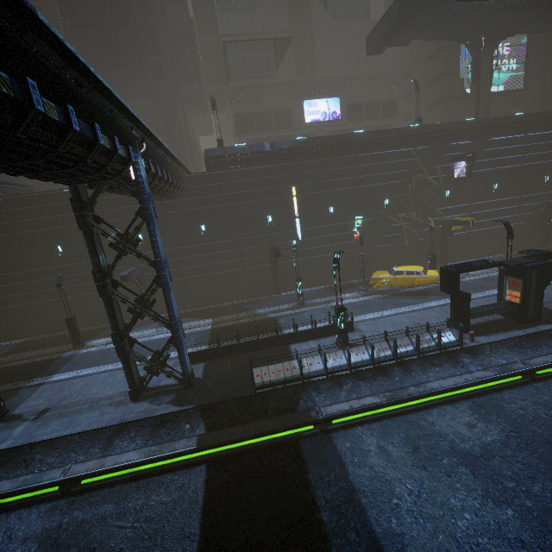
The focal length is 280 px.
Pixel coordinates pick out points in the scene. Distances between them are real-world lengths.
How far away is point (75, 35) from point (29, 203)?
2167 cm

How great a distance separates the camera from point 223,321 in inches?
871

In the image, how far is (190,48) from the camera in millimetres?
37000

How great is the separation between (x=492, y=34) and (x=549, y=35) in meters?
19.7

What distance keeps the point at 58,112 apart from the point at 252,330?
15.8 m

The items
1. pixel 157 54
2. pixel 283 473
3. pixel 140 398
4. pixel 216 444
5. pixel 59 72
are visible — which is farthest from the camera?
pixel 157 54

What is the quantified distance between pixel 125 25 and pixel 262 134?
1842 centimetres

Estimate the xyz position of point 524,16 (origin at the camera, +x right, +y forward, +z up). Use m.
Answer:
(24.81, 27.52, 25.84)

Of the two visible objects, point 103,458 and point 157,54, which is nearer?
point 103,458

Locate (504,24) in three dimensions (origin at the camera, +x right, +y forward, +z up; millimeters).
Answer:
(23568, 28406, 25876)

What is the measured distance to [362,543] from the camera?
7652 mm

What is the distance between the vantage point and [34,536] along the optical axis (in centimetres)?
905

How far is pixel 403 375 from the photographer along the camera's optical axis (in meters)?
13.5

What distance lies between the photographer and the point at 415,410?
11.9 meters

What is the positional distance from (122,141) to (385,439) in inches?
597

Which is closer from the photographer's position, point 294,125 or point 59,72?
point 59,72

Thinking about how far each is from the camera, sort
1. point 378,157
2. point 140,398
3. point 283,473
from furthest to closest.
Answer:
point 378,157 > point 140,398 > point 283,473

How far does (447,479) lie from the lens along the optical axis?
9.00 m

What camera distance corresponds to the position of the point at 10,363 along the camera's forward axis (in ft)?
65.1

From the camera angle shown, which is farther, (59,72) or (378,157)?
(378,157)

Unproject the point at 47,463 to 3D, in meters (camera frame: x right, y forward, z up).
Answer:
(-9.50, 11.45, -7.78)

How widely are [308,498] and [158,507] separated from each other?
512 cm

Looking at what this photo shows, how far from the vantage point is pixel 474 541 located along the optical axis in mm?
7375
